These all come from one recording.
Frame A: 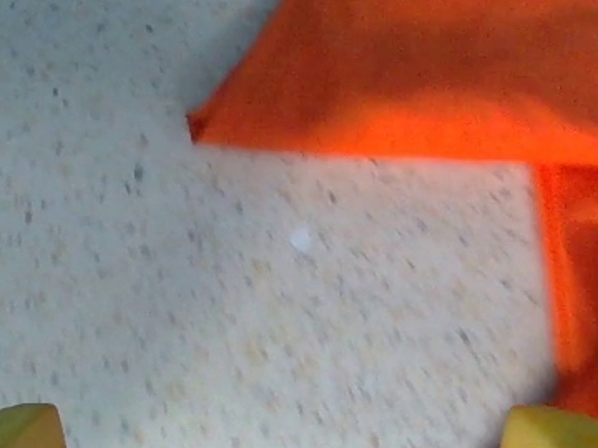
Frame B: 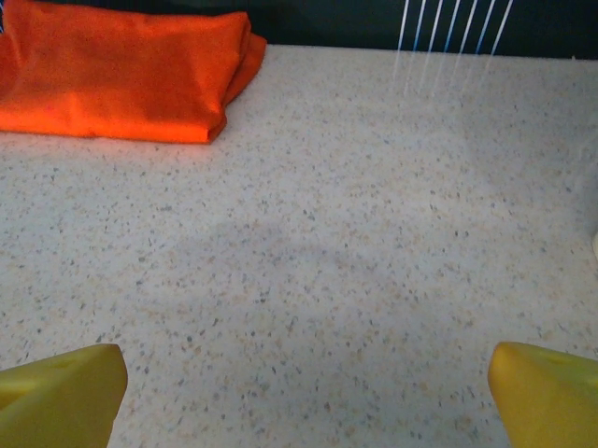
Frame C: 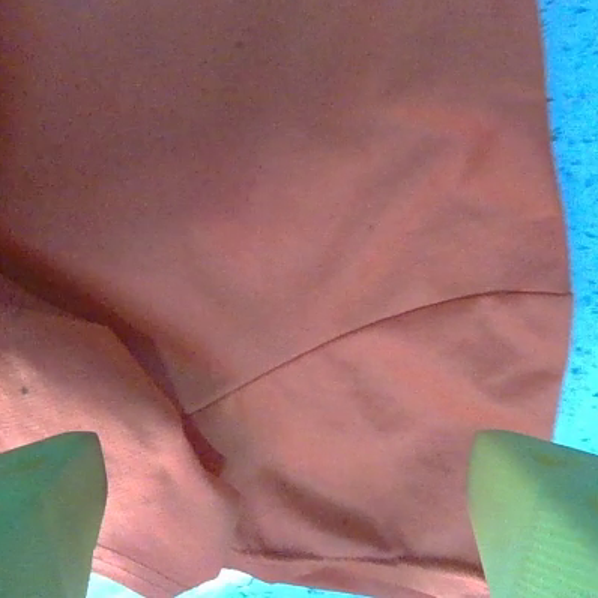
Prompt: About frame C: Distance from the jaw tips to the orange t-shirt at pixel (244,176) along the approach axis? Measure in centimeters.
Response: 15.8cm.

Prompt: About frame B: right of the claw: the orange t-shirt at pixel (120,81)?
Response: No.

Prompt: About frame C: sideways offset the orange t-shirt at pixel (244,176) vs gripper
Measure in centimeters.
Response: Left: 1.5cm.

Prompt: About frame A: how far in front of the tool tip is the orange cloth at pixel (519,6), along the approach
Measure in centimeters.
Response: 19.1cm.

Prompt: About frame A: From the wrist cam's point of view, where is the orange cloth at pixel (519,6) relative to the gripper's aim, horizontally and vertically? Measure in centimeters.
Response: Right: 9.1cm; up: 2.8cm.

